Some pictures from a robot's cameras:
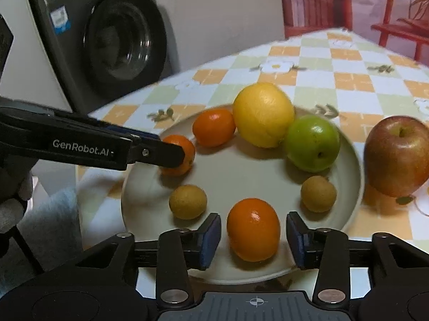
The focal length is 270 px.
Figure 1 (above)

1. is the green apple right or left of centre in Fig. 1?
right
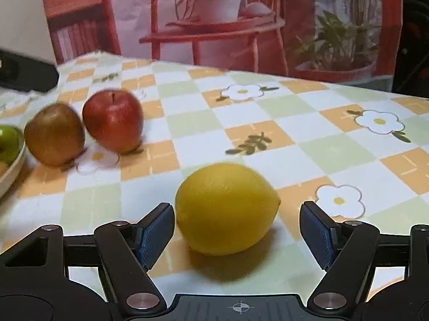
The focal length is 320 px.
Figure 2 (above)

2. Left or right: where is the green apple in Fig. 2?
left
